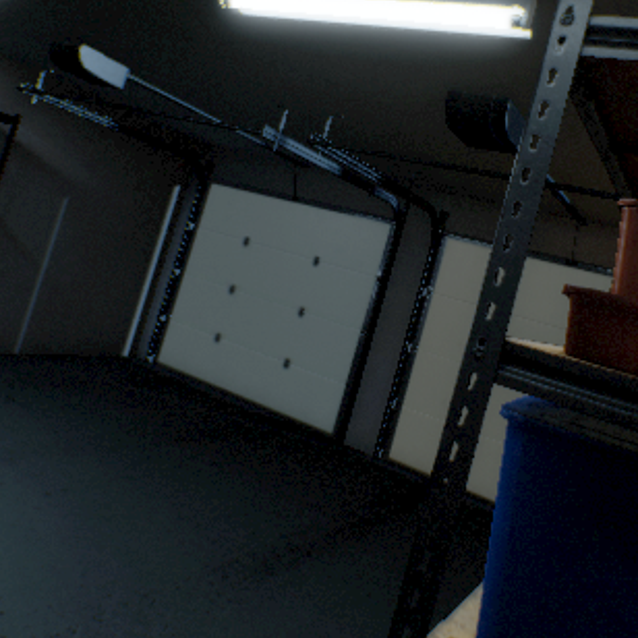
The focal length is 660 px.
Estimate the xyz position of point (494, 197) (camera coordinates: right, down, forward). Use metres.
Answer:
(1.50, -1.04, 5.42)

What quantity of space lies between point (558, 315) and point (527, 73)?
3.28m

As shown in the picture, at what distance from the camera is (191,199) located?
7.53 m

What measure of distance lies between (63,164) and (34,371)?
1852 mm

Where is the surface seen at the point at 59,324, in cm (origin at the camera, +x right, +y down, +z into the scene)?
(-245, -1, 681)

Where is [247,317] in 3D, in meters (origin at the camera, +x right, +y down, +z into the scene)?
(-0.69, -0.06, 6.97)

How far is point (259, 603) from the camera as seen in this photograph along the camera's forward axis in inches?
127

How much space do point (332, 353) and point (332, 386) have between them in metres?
0.31

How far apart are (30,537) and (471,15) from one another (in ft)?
9.64

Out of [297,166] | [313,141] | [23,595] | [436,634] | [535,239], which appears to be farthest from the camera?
[297,166]

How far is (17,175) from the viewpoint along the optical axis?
19.6ft

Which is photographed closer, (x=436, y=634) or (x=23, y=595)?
(x=436, y=634)

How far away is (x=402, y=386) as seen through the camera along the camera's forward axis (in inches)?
237

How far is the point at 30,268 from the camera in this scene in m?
6.36

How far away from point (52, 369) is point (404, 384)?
311 cm

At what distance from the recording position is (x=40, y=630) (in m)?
2.70

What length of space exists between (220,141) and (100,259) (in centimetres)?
168

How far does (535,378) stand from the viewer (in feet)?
2.83

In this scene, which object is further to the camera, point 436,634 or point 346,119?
point 346,119

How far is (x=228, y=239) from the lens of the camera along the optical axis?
23.6 feet

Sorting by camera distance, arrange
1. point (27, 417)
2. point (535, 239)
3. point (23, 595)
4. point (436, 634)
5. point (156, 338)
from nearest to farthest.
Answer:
point (436, 634)
point (23, 595)
point (27, 417)
point (535, 239)
point (156, 338)

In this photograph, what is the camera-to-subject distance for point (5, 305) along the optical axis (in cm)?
629

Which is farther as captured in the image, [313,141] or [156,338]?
[156,338]
